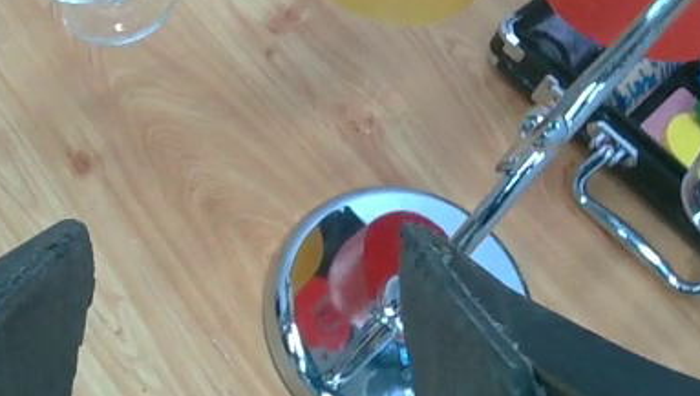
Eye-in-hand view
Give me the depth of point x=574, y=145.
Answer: 20.6 inches
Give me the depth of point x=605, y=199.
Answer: 20.0 inches
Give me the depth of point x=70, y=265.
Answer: 5.0 inches
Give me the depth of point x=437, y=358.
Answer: 4.6 inches
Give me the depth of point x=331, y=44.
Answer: 20.2 inches
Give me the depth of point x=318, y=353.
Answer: 15.7 inches
